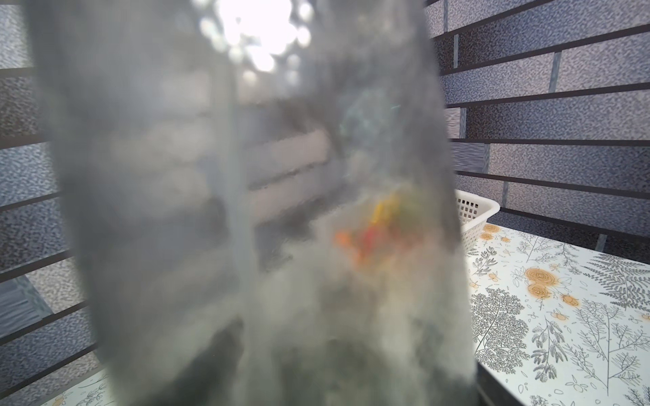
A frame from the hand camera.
Point <549, 13>: less than 100 cm from camera?
Answer:
Yes.
Checking: how far is point <587, 364> from point <488, 248>? Give it in centimetres.
Answer:
Around 24.9 cm.
Distance, point <546, 229> to point <513, 328>? Give it in centimetres.
Answer:
Around 35.6 cm.
How far does the camera sit from point <546, 229>? Give it in centimetres.
Answer:
Around 57.0 cm.
